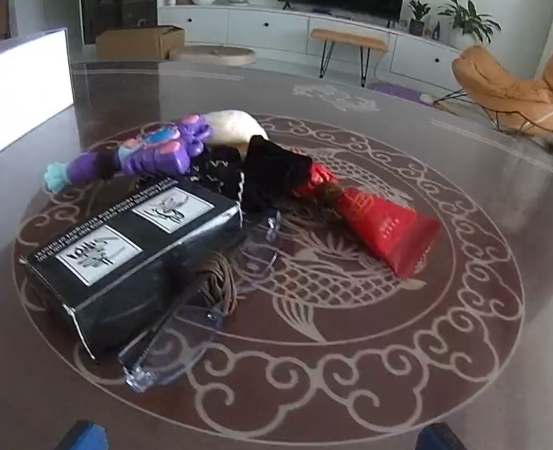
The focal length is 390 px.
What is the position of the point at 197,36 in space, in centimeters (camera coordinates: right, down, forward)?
(-58.3, -151.6, 279.5)

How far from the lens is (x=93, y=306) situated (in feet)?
0.469

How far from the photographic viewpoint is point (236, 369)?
6.41 inches

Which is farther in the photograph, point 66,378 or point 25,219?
point 25,219

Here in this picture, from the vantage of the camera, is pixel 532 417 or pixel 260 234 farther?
pixel 260 234

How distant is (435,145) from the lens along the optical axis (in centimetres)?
40.6

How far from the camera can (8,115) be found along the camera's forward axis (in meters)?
0.326

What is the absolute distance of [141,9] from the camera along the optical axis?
9.245 feet

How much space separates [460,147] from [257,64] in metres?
2.429

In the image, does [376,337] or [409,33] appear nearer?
[376,337]

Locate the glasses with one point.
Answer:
[182, 336]

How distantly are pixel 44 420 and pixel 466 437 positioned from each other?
0.189m

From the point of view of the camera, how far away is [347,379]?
0.165m

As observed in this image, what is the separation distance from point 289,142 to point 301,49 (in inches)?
101.98

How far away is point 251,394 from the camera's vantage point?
15.4cm

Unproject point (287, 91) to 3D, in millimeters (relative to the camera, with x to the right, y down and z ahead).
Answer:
(15, -171, 479)

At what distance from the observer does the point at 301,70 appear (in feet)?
8.345

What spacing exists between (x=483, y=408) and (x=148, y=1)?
347.4cm
